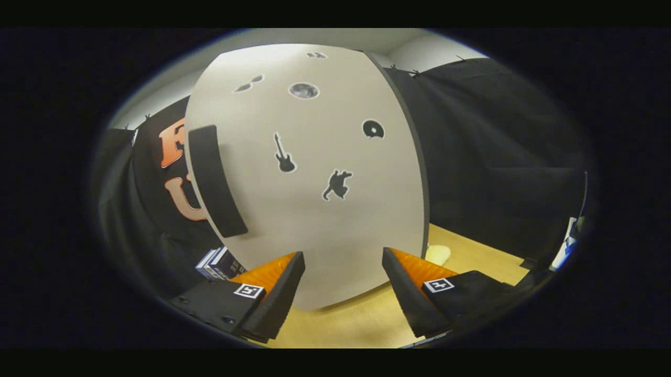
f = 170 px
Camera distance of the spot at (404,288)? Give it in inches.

I'd estimate 3.7in.

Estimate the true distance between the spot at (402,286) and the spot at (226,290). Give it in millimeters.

approx 115mm

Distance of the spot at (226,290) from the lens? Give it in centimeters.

6.8cm from the camera.

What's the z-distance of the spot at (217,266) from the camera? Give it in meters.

It's roughly 0.364m from the lens.

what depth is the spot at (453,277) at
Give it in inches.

3.2in.

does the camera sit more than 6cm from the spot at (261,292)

Yes.

